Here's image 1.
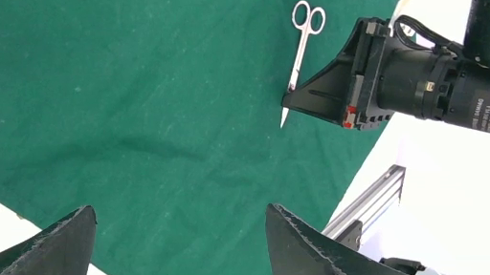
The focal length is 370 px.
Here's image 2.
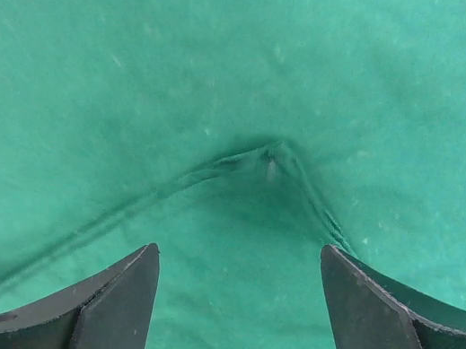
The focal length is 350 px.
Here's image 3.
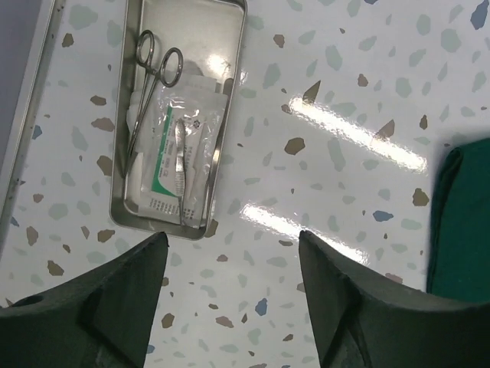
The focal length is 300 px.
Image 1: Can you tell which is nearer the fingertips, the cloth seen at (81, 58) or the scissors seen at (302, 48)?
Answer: I'd say the cloth.
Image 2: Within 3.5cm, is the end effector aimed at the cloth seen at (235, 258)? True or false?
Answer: False
